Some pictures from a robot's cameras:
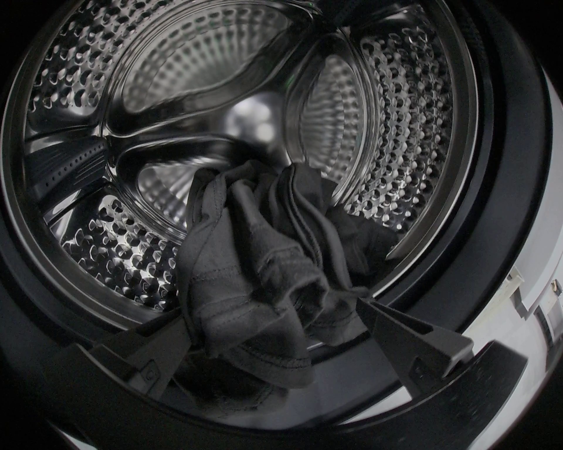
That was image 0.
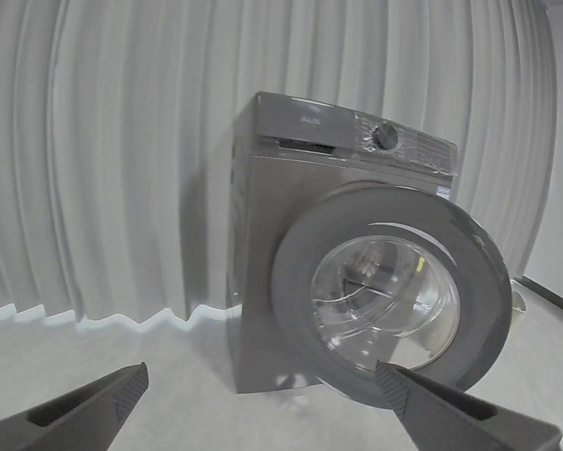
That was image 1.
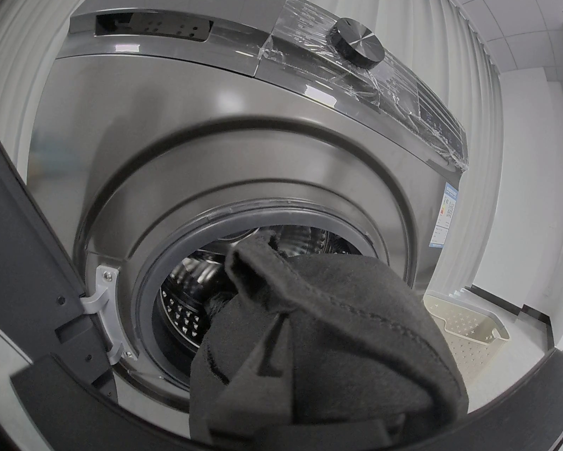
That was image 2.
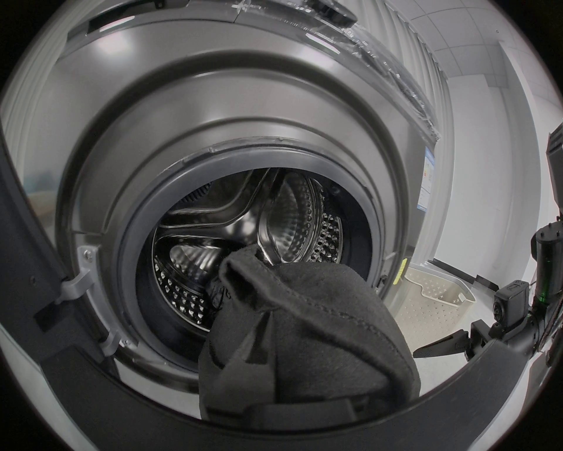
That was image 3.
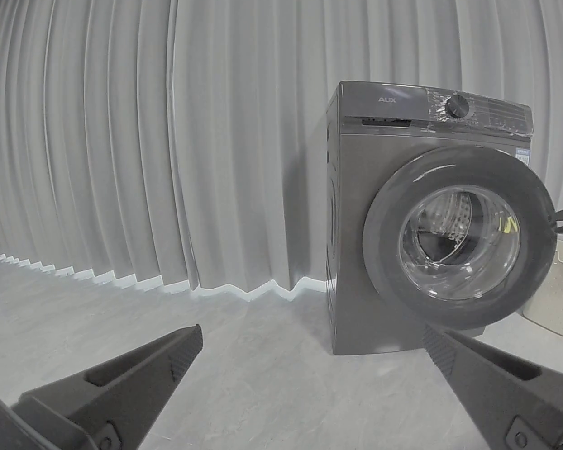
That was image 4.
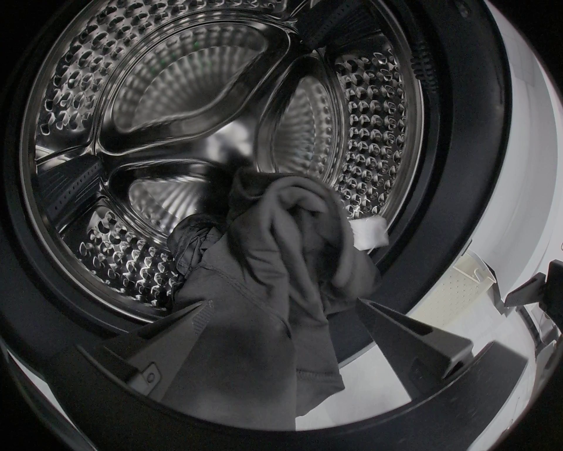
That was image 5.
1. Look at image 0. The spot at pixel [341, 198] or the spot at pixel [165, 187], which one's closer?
The spot at pixel [165, 187]
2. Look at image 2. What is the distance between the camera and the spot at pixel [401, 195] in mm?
~196mm
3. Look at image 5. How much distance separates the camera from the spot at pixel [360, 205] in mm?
~276mm
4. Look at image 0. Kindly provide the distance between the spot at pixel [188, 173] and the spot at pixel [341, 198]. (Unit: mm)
~301mm
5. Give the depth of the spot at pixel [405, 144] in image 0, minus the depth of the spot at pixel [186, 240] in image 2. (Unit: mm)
47mm
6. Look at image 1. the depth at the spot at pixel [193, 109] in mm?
~782mm
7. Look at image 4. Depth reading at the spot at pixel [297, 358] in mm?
~765mm
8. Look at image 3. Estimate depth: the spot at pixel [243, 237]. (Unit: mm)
~394mm
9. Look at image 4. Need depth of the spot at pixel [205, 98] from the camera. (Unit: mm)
~894mm
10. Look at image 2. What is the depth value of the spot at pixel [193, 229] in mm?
~147mm
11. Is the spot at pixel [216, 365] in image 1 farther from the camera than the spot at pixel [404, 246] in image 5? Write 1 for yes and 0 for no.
1
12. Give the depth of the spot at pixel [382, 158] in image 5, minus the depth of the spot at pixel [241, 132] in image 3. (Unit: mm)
127mm
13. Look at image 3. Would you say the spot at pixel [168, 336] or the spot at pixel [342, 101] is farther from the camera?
The spot at pixel [168, 336]
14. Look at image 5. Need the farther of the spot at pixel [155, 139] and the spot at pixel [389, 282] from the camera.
The spot at pixel [155, 139]
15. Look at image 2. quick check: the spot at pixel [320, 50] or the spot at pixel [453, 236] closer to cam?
The spot at pixel [320, 50]
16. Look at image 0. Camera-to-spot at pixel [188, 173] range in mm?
~210mm
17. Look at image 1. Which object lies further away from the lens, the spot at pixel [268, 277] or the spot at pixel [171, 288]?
The spot at pixel [171, 288]
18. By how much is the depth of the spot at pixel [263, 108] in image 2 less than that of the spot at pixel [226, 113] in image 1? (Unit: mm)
700mm
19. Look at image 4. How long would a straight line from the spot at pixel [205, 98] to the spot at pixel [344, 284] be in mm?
~896mm
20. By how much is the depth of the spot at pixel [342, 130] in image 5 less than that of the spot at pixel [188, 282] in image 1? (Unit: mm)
636mm
